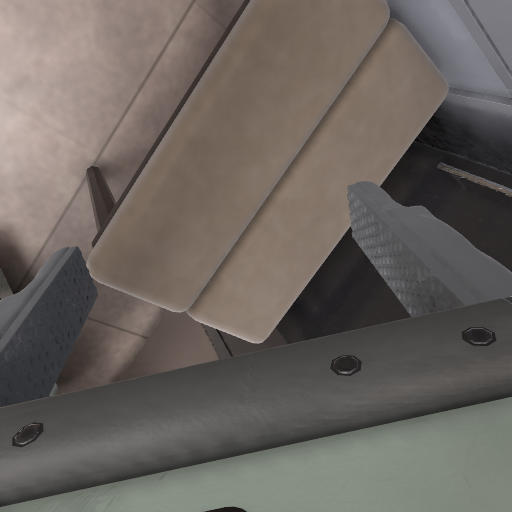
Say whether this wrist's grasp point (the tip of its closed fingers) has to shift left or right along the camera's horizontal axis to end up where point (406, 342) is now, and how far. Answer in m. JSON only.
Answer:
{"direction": "right", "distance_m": 0.039}

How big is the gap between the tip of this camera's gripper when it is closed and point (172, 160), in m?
0.501

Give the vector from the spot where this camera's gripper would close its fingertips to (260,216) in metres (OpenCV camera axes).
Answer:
(0.023, -0.062, 0.581)

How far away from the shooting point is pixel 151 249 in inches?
27.69

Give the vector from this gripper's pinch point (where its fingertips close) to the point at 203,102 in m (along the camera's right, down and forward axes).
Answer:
(-0.060, -0.215, 0.455)

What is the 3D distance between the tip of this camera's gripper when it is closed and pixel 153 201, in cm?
51.0

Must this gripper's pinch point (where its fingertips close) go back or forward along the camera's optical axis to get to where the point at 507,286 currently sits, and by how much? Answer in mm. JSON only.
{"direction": "back", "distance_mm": 90}

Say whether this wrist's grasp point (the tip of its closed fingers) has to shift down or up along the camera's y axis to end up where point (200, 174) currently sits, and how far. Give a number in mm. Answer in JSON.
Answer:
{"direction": "up", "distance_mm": 119}

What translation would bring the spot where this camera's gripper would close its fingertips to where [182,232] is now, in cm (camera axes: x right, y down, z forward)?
(-10.2, -3.2, 52.7)

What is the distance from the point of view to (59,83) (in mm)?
998

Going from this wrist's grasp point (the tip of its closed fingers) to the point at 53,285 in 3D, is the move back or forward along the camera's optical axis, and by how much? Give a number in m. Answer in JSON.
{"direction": "back", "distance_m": 0.033}

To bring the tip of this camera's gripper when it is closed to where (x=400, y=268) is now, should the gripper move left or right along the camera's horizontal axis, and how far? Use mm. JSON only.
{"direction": "right", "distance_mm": 58}

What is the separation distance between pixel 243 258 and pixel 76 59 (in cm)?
61.8

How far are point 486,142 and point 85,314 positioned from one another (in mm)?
1187

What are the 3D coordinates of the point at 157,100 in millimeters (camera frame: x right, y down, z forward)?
(-243, -383, 1096)

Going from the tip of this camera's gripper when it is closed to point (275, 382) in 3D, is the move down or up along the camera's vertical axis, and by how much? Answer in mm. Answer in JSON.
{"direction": "down", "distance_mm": 25}

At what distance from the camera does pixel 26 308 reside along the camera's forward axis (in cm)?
13.7

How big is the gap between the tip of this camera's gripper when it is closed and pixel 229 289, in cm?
61.8

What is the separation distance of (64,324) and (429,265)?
11.9cm

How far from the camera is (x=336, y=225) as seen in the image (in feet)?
2.728
